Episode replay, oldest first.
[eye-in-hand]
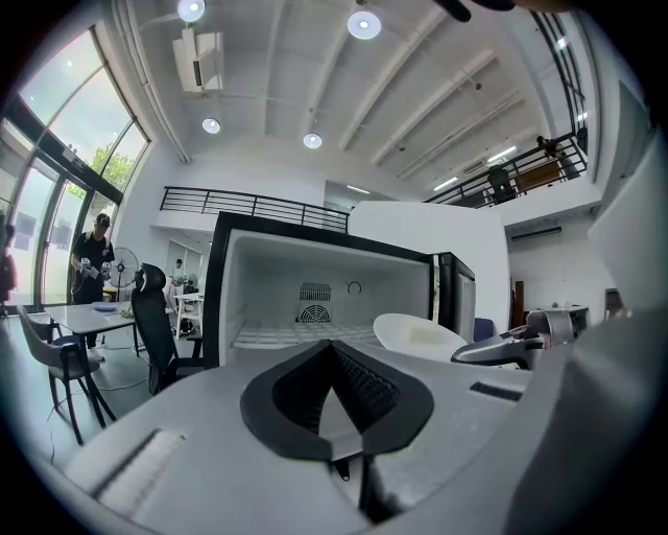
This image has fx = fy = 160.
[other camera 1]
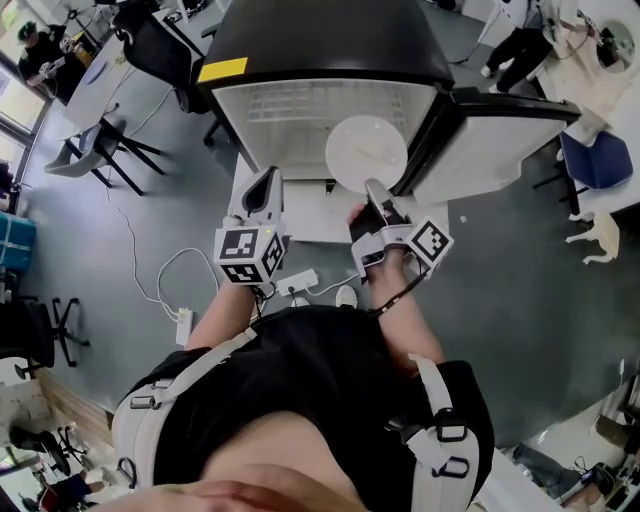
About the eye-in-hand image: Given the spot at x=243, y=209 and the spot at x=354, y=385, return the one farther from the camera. the spot at x=243, y=209
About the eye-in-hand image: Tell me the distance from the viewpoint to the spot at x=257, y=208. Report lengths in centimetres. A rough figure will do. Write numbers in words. four hundred thirteen centimetres
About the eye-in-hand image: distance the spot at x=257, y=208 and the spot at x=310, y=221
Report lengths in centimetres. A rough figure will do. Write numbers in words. one hundred sixty-two centimetres
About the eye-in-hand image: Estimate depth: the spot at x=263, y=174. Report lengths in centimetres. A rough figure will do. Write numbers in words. four hundred eighteen centimetres
